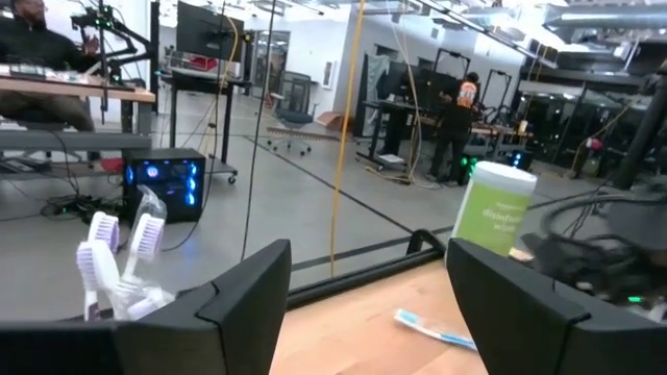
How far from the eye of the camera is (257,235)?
2.378 meters

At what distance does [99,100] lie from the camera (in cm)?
225.2

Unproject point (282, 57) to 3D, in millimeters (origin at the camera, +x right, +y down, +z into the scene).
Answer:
(-893, -2231, 5648)

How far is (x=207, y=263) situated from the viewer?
1959 millimetres

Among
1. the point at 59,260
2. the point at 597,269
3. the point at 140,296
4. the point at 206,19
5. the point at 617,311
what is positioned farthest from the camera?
the point at 206,19

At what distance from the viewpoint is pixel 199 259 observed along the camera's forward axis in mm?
1966

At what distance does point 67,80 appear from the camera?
196.9cm

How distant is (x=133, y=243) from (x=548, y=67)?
6321mm

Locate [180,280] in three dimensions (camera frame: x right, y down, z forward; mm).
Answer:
(-816, 473, 1764)

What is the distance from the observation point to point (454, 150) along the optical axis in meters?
4.524

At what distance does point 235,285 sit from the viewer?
0.236ft

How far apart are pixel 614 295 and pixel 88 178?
3005 millimetres

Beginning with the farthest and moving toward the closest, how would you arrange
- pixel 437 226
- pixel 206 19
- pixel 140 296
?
pixel 437 226
pixel 206 19
pixel 140 296

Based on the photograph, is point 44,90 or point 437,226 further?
point 437,226

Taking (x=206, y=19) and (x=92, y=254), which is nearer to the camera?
(x=92, y=254)

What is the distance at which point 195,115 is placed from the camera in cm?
352.9

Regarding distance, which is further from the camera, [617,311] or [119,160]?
[119,160]

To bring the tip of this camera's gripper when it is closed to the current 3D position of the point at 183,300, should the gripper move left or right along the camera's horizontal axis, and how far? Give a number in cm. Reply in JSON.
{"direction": "left", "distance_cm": 4.0}

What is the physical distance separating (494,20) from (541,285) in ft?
19.240

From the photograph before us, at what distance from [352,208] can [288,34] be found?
3.785m

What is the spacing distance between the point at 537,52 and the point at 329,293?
610.4cm

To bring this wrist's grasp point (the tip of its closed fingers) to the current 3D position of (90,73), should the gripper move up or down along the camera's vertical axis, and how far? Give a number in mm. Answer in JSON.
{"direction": "up", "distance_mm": 799}

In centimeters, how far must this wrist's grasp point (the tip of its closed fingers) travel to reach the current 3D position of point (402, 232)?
287.8

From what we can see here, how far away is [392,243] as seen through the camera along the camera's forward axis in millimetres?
2675

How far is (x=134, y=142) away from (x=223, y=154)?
1.185m

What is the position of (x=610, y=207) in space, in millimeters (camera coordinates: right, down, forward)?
(255, 16, 311)

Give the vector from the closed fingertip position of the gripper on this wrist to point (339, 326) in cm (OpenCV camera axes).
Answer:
(-0.6, 16.2, 33.9)
